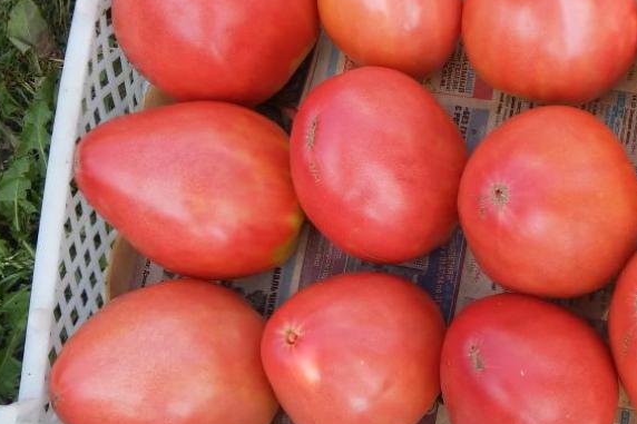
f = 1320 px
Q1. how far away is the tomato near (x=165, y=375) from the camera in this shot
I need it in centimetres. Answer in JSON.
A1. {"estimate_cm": 66.6}

